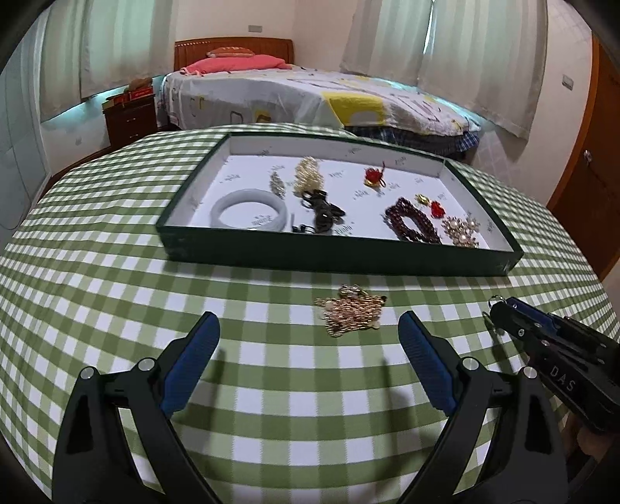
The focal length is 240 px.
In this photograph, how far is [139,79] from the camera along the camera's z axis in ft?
3.805

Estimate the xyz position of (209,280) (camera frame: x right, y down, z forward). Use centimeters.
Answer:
(-7.0, 2.1, 15.7)

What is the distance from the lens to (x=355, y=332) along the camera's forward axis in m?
0.141

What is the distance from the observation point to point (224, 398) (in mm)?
103

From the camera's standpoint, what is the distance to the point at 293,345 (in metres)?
0.131

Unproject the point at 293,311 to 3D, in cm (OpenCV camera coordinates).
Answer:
(-1.0, 3.9, 14.9)

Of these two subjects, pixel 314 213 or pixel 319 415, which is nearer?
pixel 319 415

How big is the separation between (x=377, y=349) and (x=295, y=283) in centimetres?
7.1

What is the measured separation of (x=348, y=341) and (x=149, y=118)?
2134mm

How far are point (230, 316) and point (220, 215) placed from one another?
0.104 meters

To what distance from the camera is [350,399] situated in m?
0.110

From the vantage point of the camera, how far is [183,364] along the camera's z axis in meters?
0.072

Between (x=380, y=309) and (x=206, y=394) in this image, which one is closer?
(x=206, y=394)

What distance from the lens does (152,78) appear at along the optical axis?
1325 mm

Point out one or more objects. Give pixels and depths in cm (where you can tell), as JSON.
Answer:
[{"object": "white bangle", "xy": [248, 211]}, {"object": "green tray", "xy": [329, 256], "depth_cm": 16.1}, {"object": "bed", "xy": [310, 93], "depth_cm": 46.2}, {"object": "gold chain ornament", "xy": [351, 312]}, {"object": "crystal brooch", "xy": [461, 231], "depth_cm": 21.3}]

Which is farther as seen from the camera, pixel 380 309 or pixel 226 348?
pixel 380 309

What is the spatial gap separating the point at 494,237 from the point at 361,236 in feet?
0.539

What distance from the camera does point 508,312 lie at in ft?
0.414
